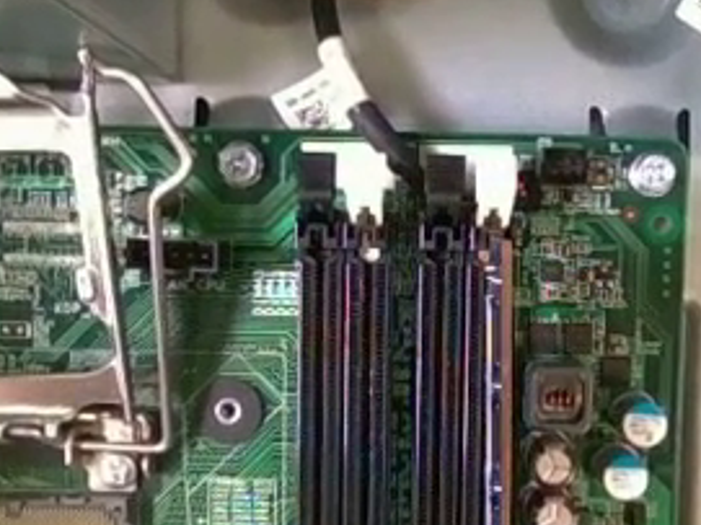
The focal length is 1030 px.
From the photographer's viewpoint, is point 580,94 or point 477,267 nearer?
point 477,267

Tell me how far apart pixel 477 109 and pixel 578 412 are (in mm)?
58

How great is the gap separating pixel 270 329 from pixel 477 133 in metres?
0.05

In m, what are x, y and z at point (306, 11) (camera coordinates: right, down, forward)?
(-0.008, -0.045, 0.190)

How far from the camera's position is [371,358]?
171 mm

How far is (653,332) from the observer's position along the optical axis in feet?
0.58

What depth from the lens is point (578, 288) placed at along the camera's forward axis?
0.586 ft

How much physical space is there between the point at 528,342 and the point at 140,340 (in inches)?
2.65

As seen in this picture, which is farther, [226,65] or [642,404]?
[226,65]

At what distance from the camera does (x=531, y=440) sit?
173mm

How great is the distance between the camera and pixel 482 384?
0.554 ft

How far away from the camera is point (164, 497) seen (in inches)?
7.25

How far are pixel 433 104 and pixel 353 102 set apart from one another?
19 mm

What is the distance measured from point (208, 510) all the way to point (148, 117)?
0.07 metres

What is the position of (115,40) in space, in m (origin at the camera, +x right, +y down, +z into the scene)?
(-0.034, -0.032, 0.155)

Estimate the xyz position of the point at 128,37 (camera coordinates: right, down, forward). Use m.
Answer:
(-0.033, -0.034, 0.161)

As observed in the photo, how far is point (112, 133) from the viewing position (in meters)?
0.18

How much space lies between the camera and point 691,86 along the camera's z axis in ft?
0.61

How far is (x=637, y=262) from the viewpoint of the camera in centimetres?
17.8

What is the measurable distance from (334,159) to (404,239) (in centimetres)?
1.9
